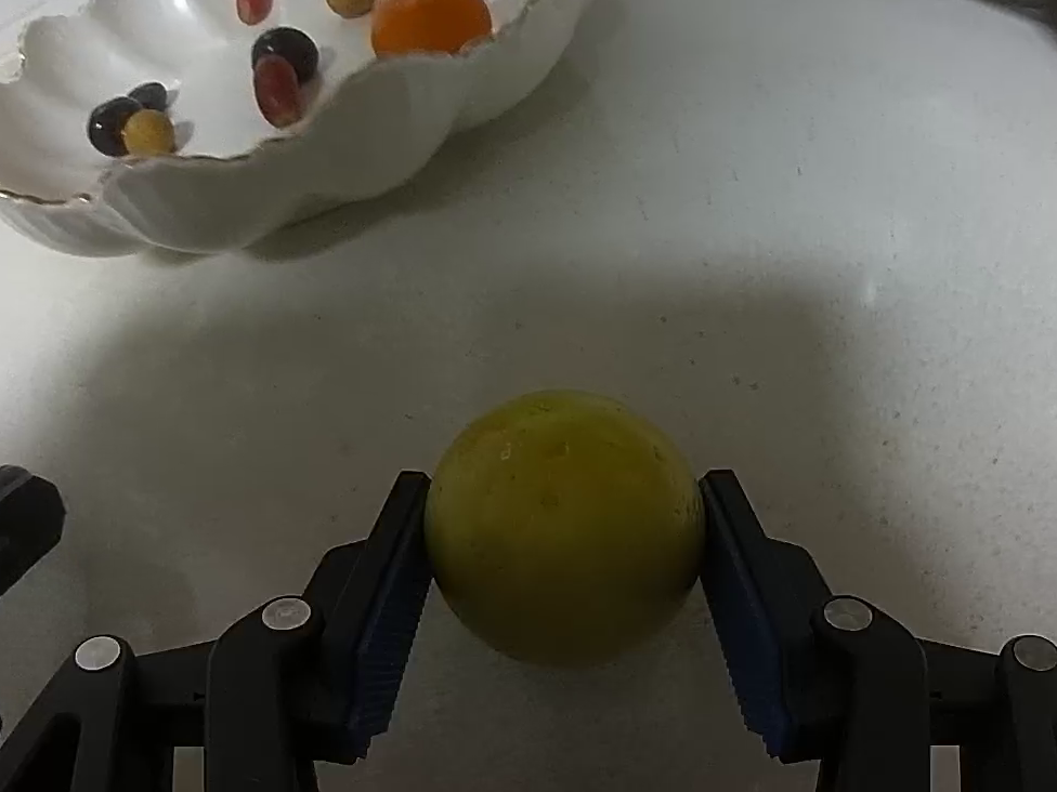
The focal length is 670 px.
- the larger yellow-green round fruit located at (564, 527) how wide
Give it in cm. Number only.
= 4
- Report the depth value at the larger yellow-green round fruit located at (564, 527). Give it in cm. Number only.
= 9
